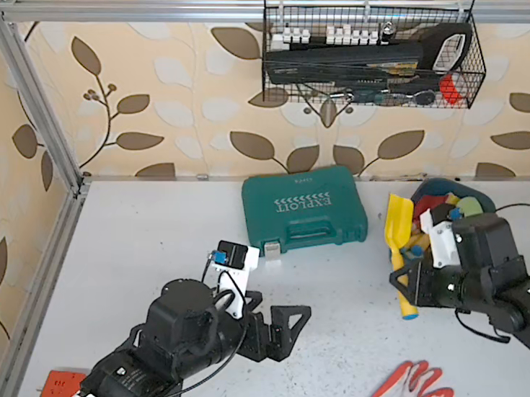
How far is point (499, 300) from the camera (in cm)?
60.3
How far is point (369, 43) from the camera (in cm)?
85.9
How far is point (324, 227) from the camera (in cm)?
109.6
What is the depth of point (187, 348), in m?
0.580
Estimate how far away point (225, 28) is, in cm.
98.0
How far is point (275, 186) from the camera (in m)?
1.165
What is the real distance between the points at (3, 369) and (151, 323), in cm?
60.7
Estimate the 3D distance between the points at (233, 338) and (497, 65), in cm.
75.5
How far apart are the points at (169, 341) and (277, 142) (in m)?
0.712
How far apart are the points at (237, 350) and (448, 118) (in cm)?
74.0
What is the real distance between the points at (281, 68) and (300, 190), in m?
0.353
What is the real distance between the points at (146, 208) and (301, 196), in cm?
35.2
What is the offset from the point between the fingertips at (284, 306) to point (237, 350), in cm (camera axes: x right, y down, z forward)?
-5.7, 4.2, -8.8
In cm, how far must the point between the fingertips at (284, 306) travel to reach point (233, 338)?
12.1
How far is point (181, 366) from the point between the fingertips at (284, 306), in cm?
19.7
